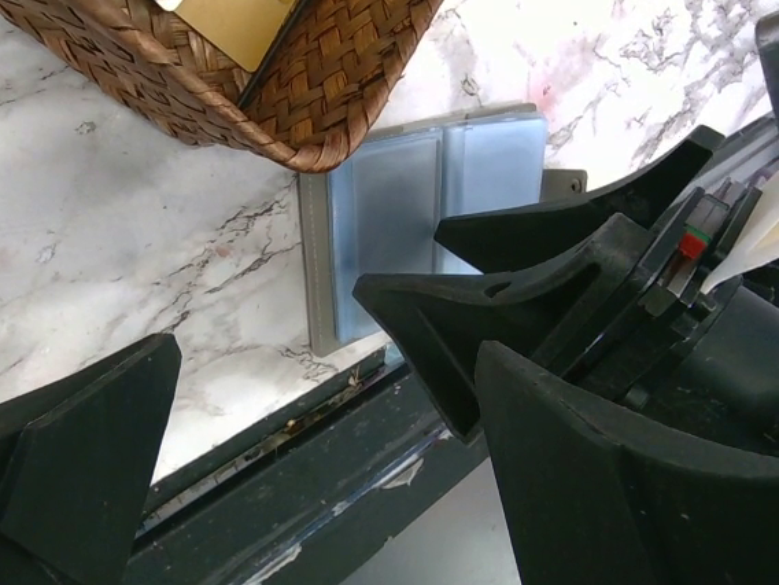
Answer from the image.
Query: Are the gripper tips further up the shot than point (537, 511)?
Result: yes
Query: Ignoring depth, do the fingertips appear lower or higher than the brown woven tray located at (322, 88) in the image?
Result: lower
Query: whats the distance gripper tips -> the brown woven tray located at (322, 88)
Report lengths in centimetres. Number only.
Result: 8.0
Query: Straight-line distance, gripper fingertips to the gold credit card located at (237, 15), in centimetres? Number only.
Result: 12.3
